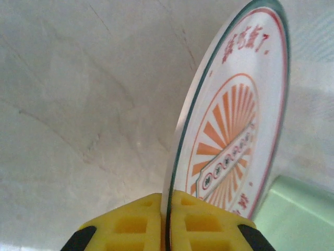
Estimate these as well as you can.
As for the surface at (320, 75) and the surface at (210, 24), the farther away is the surface at (320, 75).
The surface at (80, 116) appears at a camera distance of 9.7 cm.
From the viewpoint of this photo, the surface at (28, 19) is 7.7 cm away.
